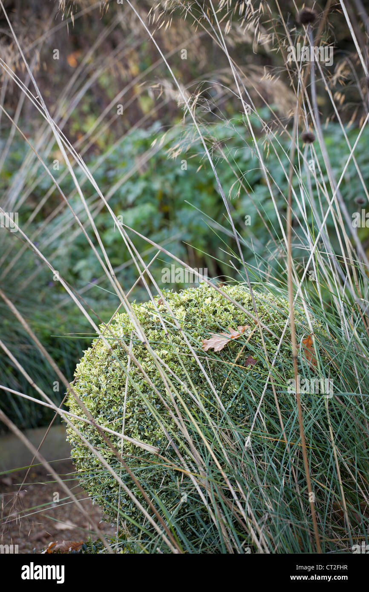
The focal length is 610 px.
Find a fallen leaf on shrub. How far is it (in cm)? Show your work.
Pixel: (223, 338)
Edge pixels: (201, 348), (249, 326)
Apparent size = sqrt((249 - 201)^2 + (348 - 326)^2) = 53 px
True size ≈ 10.0 cm
Depth = focal length * true size / apparent size = 610 * 10.0 / 53 = 115.1 cm
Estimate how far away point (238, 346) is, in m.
1.187
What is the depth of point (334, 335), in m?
1.167
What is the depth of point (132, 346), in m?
1.193
